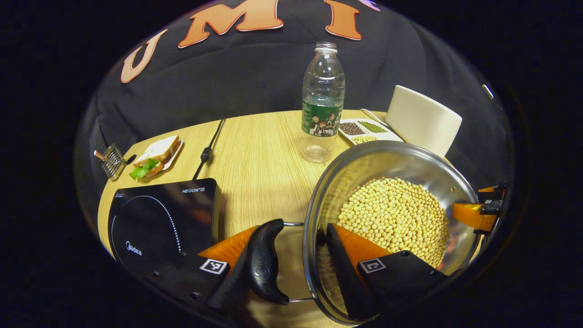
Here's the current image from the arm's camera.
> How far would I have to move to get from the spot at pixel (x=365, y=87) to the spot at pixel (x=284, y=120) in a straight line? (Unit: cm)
29.6 cm
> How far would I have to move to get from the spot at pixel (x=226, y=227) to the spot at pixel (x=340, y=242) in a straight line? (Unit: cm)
11.2 cm
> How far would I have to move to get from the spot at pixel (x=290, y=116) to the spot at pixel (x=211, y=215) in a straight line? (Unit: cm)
29.9 cm
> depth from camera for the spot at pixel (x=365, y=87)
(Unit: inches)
13.4 in
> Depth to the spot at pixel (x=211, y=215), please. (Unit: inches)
3.9 in
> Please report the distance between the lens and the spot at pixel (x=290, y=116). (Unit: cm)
32.9 cm
